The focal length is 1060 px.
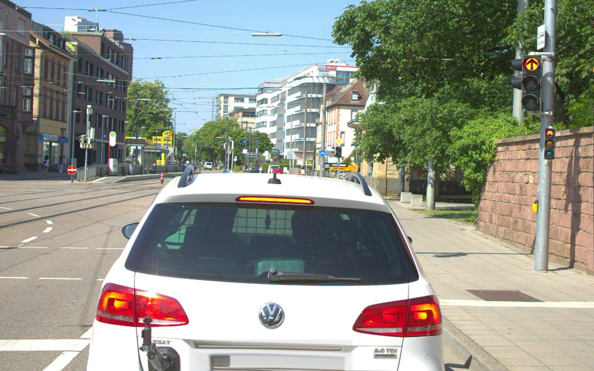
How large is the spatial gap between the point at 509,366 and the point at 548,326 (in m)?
2.22

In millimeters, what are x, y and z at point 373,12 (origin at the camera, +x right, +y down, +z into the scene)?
(1984, -4260, 26861)

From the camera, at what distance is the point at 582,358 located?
8054mm

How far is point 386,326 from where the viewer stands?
186 inches

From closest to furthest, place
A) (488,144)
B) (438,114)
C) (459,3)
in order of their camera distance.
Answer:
1. (488,144)
2. (459,3)
3. (438,114)

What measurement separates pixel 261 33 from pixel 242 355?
5501 cm

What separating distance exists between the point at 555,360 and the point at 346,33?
21414 mm

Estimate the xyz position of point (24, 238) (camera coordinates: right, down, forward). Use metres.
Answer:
(-5.00, 1.04, 19.58)

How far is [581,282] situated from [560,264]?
2.69 meters

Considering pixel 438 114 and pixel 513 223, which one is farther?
pixel 438 114

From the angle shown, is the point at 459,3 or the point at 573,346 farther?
the point at 459,3

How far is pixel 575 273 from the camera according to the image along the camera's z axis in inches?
604

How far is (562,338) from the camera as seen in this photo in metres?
9.06

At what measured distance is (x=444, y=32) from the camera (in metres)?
26.5

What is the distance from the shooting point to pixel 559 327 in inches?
384

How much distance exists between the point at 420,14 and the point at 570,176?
9.53 metres

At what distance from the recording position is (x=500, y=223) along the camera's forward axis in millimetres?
22445

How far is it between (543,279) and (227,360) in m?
10.7

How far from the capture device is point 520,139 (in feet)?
67.1

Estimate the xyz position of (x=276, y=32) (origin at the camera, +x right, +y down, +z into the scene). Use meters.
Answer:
(-1.02, -8.23, 58.73)

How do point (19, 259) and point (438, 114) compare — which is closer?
point (19, 259)

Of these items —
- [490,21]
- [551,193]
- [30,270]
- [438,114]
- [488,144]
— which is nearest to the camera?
[30,270]

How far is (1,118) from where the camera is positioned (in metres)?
79.4
